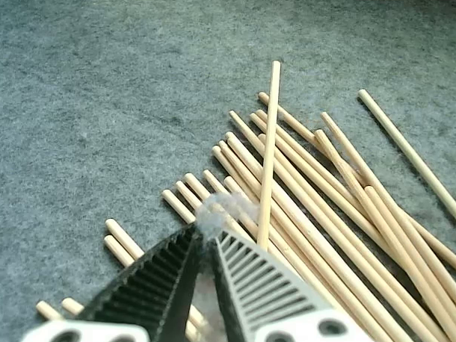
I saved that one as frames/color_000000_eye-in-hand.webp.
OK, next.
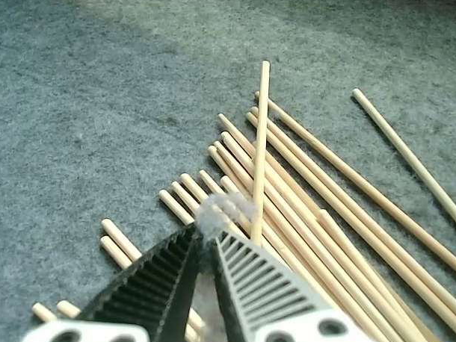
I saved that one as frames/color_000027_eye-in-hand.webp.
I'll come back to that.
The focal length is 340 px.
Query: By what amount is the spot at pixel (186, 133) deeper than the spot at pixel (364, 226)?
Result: 3.5 cm.
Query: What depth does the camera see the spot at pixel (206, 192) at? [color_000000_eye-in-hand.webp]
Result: 19.1 cm.
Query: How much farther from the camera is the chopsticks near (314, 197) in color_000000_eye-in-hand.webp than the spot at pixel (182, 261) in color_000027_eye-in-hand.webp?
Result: 8.7 cm.
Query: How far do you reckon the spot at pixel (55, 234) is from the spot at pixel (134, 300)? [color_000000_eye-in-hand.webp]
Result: 11.9 cm.
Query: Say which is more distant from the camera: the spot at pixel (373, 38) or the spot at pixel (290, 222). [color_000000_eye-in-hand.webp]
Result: The spot at pixel (373, 38).
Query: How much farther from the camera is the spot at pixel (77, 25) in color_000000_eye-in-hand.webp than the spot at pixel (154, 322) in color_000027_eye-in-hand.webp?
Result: 19.3 cm.
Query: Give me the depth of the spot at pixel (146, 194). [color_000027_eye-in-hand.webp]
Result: 19.6 cm.
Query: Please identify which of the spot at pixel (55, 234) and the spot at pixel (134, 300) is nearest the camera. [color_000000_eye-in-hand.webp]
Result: The spot at pixel (134, 300).
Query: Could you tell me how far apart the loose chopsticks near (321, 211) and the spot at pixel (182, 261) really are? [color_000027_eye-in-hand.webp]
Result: 10.4 cm.
